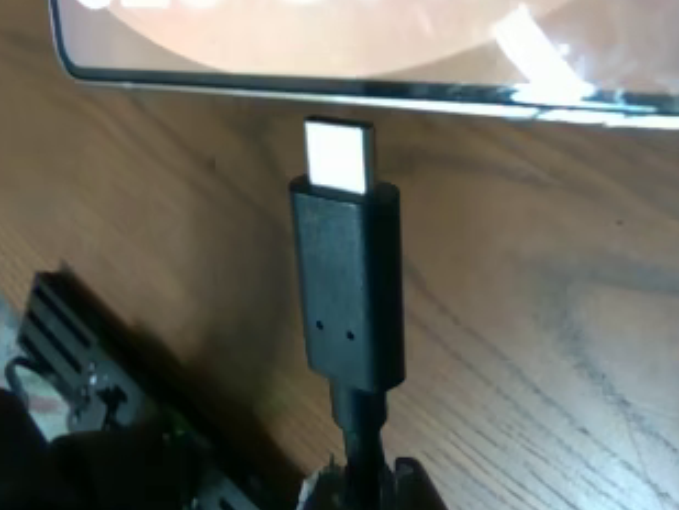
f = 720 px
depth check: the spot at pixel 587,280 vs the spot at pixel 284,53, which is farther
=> the spot at pixel 587,280
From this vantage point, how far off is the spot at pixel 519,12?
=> 62 mm
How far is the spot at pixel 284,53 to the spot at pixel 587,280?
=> 240 mm
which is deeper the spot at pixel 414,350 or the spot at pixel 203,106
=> the spot at pixel 203,106
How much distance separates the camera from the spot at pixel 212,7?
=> 72 mm
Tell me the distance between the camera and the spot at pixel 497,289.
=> 308 mm
